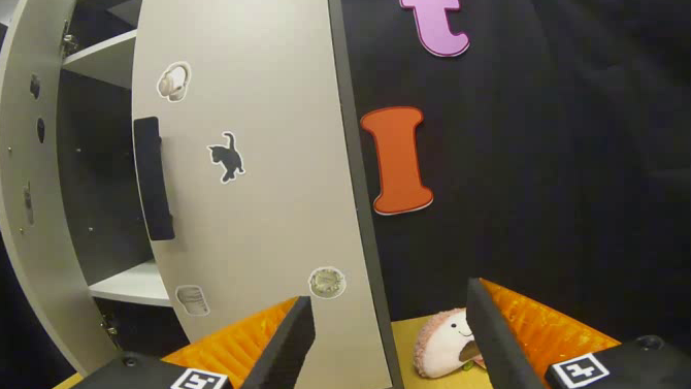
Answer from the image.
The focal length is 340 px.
1. How far away from the viewer does the spot at (200, 73) sit? Answer in mm. Reply in plain English.
The spot at (200, 73) is at a depth of 361 millimetres.
2. Assess if the cabinet seen at (119, 62) is at a larger distance from the camera than the plush toy seen at (443, 339). Write 1 for yes and 0 for no.
0
3. As seen in the photo, which lies farther from the camera: the spot at (635, 91) or the spot at (167, 64)? Reply in plain English.
Of the spot at (635, 91) and the spot at (167, 64), the camera is farther from the spot at (635, 91).
